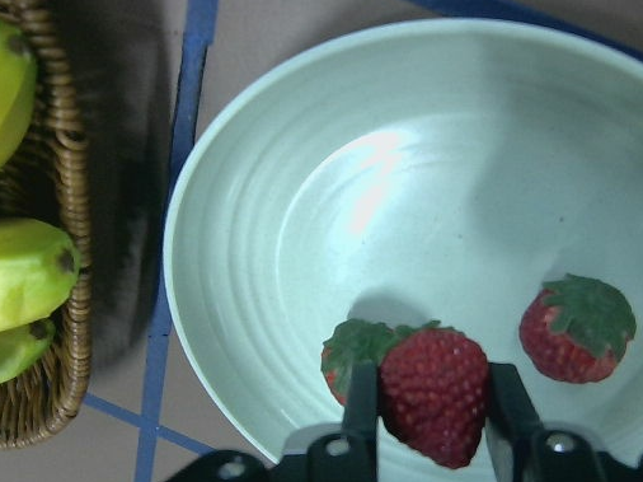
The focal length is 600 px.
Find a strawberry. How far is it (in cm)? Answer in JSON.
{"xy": [577, 327], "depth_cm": 16.6}
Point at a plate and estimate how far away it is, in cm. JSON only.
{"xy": [419, 171], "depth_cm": 17.9}
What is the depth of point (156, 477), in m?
0.318
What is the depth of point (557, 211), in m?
0.177
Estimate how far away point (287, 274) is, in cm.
21.1
